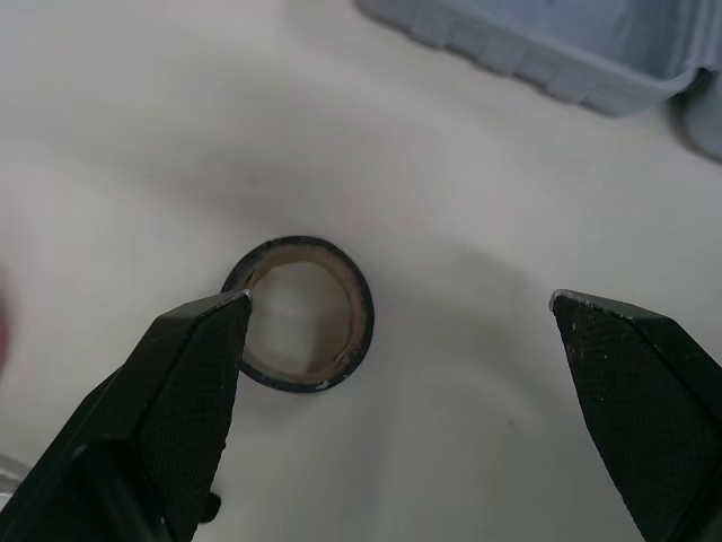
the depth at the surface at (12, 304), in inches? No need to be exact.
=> Somewhere near 5 inches.
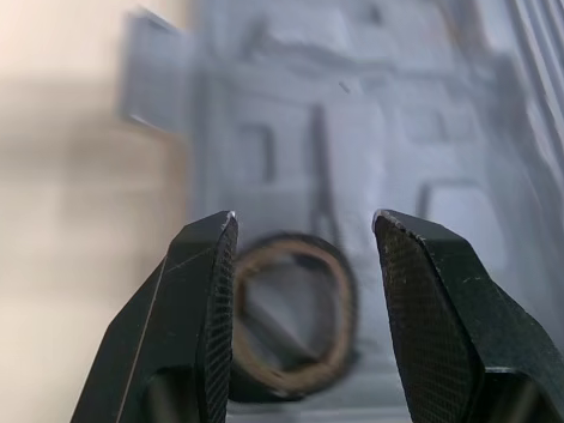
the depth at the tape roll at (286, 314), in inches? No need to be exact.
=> Somewhere near 5 inches.
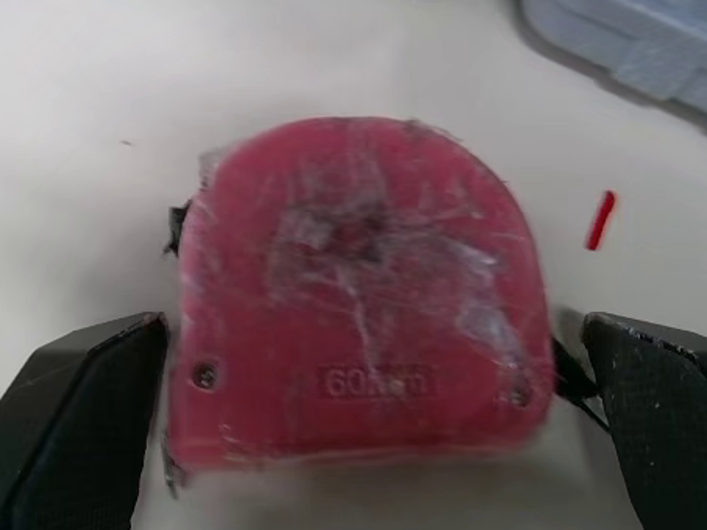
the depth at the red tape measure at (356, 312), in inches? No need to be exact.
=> Somewhere near 3 inches.
